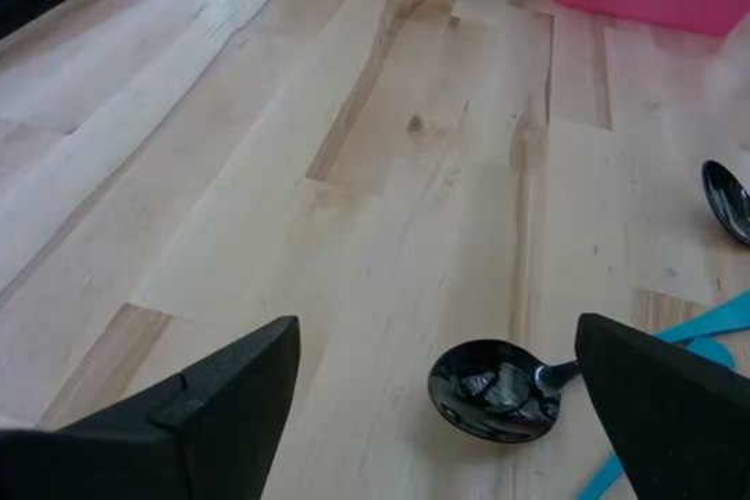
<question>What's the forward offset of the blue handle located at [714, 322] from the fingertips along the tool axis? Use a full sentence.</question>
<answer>The forward offset of the blue handle located at [714, 322] from the gripper's fingertips along the gripper's pointing direction is 9.2 cm.</answer>
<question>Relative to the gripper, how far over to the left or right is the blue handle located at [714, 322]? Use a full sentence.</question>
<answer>The side offset from the fingertips to the blue handle located at [714, 322] works out to 13.9 cm right.</answer>
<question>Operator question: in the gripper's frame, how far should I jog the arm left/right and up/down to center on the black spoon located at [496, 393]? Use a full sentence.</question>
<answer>In the end effector's frame, pointing the fingers straight at the black spoon located at [496, 393] calls for a shift of 2.4 cm right and 4.3 cm down.</answer>
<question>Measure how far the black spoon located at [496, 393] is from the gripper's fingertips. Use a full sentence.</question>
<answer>The black spoon located at [496, 393] lies roughly 6.0 cm from the fingertips.</answer>
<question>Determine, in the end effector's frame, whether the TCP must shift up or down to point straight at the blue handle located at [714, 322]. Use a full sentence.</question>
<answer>In the gripper's own frame, pointing straight at the blue handle located at [714, 322] requires the gripper to move down.</answer>
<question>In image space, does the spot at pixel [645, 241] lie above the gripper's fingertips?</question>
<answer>Yes.</answer>
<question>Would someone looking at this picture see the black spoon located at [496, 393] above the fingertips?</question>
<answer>No.</answer>
